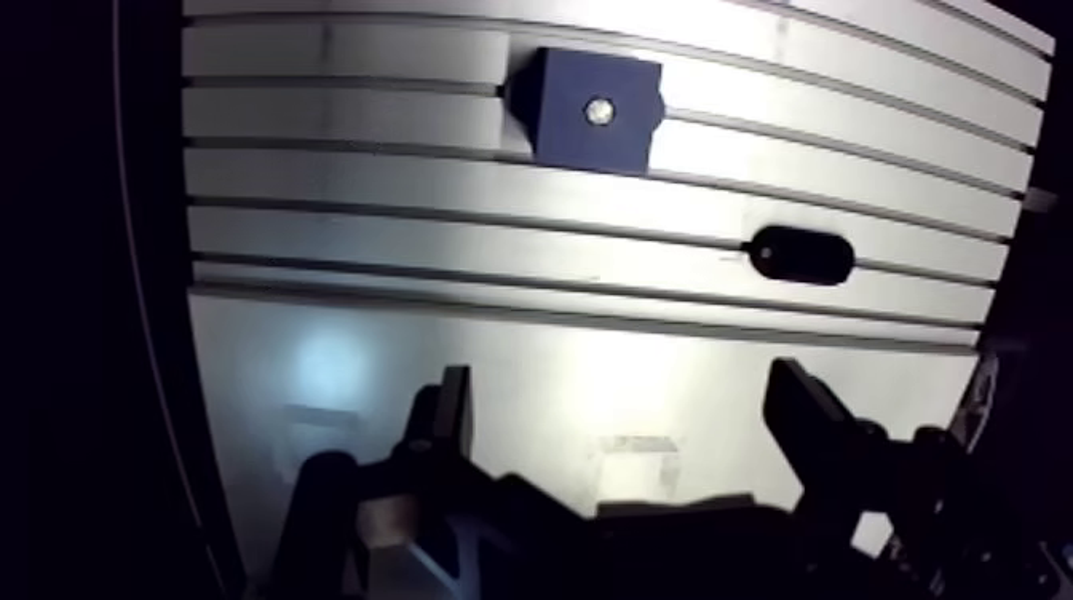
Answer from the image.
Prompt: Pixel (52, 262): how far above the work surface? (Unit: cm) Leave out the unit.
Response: 7.5

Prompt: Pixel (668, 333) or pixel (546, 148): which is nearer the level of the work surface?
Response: pixel (668, 333)

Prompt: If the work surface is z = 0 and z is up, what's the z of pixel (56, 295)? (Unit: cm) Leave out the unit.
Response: 7.7

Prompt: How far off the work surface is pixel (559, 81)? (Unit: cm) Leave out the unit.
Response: 7.1

